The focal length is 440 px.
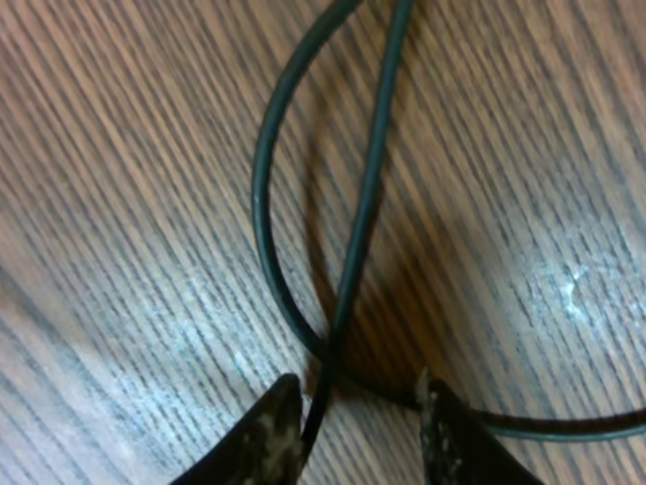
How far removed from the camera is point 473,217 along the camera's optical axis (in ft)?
0.29

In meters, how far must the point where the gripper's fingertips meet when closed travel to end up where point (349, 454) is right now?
0.02

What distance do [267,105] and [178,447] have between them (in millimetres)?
85

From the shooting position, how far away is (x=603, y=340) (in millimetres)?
88

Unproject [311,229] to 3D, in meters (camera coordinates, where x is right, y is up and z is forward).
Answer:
(-0.002, 0.003, 0.095)

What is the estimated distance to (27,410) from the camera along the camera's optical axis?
11.8 cm

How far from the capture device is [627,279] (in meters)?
0.09

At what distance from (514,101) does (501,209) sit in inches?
0.84

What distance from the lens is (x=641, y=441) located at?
9.1 centimetres

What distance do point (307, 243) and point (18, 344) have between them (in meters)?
0.08

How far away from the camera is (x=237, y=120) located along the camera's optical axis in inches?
3.69

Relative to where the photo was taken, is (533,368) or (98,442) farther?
(98,442)

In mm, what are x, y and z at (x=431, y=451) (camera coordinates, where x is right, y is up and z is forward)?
(21, -41, 83)

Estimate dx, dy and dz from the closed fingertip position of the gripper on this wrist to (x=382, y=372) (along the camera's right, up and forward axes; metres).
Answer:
(0.005, 0.004, 0.004)

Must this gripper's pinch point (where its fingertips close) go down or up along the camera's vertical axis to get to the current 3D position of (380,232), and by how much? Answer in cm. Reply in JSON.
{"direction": "up", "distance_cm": 3.6}

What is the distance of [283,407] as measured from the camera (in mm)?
80

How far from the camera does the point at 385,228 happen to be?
0.302 ft

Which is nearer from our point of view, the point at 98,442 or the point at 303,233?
the point at 303,233

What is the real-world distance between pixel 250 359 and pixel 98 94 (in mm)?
67

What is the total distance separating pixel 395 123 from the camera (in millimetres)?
88

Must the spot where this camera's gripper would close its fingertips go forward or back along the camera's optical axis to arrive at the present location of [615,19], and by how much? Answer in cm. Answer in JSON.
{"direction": "back", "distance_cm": 1.8}

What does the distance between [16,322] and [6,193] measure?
0.03 metres

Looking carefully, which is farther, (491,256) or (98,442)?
(98,442)

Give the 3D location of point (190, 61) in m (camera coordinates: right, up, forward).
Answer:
(-0.027, 0.037, 0.093)
